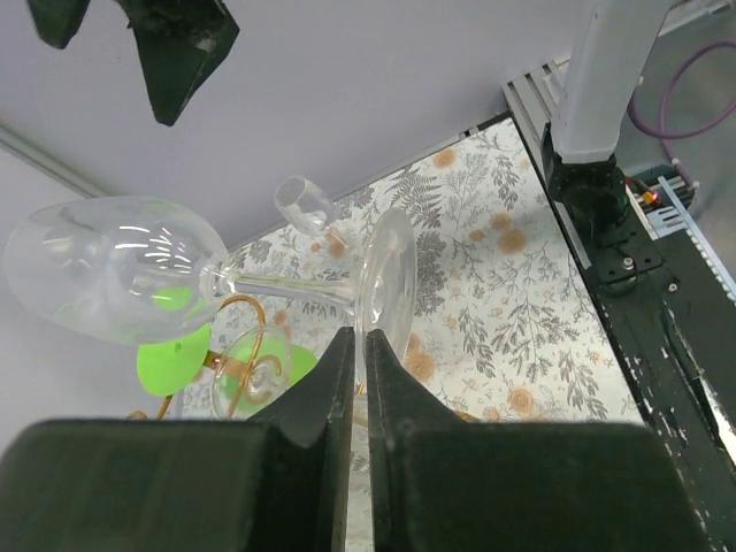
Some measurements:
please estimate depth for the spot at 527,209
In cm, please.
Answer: 64.1 cm
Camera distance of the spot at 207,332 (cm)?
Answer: 34.0 cm
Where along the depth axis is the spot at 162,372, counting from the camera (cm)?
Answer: 34.4 cm
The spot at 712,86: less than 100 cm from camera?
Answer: yes
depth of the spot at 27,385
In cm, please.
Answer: 63.3 cm
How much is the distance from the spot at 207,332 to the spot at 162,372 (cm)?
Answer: 4.8 cm
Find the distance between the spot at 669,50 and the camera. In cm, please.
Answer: 63.7 cm
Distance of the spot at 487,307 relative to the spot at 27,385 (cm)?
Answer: 66.0 cm
